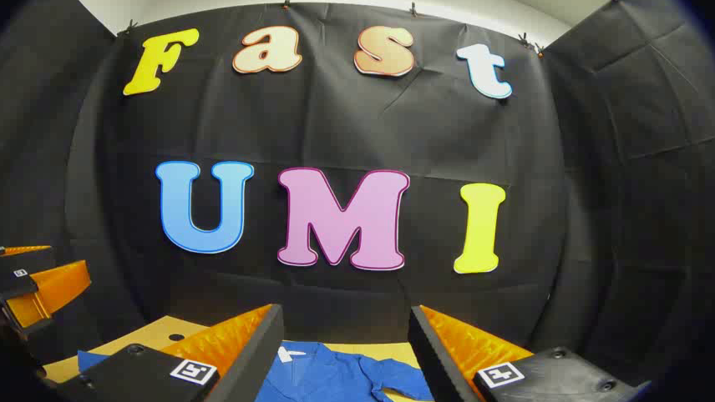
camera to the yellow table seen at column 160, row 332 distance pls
0.589 m.
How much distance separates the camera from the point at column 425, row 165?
Close to 0.744 m.
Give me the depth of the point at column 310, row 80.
It's about 0.726 m away.
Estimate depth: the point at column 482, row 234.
Roughly 0.745 m from the viewpoint.
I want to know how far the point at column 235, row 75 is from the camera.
The camera is 0.702 m from the point at column 235, row 75.
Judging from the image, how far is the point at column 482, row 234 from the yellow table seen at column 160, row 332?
About 1.092 m, straight-line.
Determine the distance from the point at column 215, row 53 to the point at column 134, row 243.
Looks like 0.792 m.
